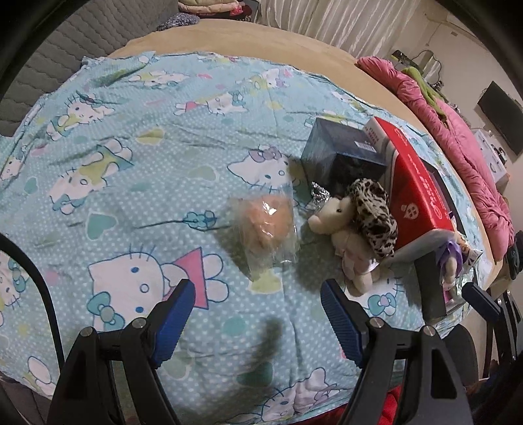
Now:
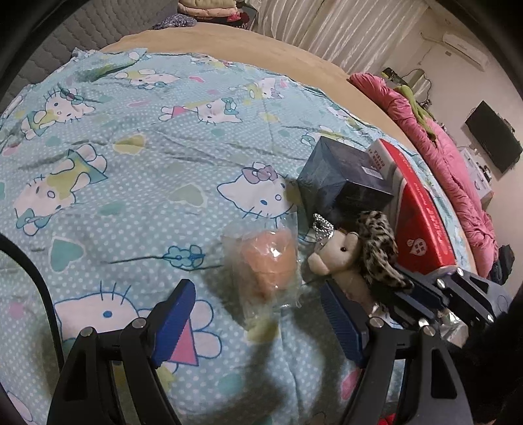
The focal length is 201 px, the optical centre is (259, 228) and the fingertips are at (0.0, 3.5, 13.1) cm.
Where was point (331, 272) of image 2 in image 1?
[329, 232]
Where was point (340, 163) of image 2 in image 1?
[332, 139]
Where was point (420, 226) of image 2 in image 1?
[412, 193]
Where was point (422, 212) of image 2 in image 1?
[414, 180]
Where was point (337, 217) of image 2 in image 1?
[336, 188]
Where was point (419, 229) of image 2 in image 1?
[412, 195]
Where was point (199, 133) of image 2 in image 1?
[211, 123]
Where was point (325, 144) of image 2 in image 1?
[320, 123]
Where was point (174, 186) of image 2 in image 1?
[190, 167]
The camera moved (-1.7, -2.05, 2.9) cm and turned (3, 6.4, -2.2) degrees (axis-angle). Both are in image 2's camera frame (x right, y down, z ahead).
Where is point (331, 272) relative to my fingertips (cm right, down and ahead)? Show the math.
Same point in image 1: (329, 232)
Lens distortion: small
Without the rotation = (329, 232) rotated by (-3, -6.4, 2.2) degrees = (304, 244)
Parallax in y = 244 − 272 = -28 px
Pixels from centre = 244 − 228 = 16 px
Depth = (focal length × move down − pixels from centre × move ahead) ÷ parallax = (201 × (-2.05) − 16 × 2.9) ÷ (-28) = (-412.05 − 46.4) ÷ (-28) = -458.45 ÷ (-28) = 16.4 cm
Right of the camera ≈ 6.3 cm
Down from the camera ≈ 3.8 cm
Offset = (right, down, depth) − fingertips = (6.3, 3.8, 16.4) − (0.0, 3.5, 13.1) = (6.3, 0.3, 3.3) cm
Would the fingertips close on that exact spot? no
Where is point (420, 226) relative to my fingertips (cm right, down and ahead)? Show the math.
Same point in image 1: (412, 193)
Lens distortion: too large to triangulate
Estimated depth ≈ 14.7 cm
Right of the camera ≈ 15.4 cm
Down from the camera ≈ -0.2 cm
Offset = (right, down, depth) − fingertips = (15.4, -0.2, 14.7) − (0.0, 3.5, 13.1) = (15.4, -3.7, 1.6) cm
Would the fingertips close on that exact spot? no
